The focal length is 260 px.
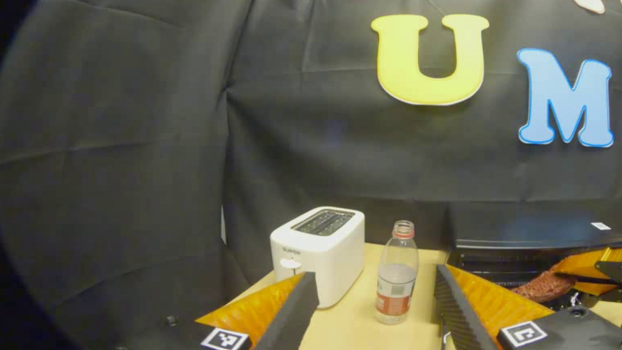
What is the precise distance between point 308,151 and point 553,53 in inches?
33.04

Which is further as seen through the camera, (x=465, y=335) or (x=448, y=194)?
(x=448, y=194)

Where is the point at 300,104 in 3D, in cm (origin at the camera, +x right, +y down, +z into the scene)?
(-3.7, -24.1, 75.9)

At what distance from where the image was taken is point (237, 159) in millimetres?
850

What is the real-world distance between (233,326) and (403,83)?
2.315 feet

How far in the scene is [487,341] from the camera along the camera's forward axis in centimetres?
5.6

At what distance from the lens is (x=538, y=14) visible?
0.396 m

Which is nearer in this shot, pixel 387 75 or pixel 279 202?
pixel 387 75

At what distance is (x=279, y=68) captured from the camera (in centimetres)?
76.8

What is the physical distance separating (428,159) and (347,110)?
0.277m

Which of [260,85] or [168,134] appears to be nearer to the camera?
[168,134]

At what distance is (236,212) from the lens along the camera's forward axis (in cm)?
91.1

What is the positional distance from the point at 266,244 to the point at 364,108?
0.634m

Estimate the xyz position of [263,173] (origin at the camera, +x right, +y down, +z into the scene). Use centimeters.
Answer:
(-15.9, -0.3, 85.4)

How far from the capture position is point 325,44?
71.9 centimetres

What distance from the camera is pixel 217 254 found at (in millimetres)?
789

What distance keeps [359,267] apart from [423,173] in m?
0.335

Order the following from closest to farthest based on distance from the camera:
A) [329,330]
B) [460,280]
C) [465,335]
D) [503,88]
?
[465,335] → [460,280] → [329,330] → [503,88]

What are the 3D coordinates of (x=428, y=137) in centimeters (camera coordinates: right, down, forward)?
(30.9, -11.4, 63.1)

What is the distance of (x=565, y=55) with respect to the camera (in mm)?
391

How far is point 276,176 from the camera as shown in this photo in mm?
847

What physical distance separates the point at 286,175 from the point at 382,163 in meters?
0.312

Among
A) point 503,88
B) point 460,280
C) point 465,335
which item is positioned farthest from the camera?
point 503,88
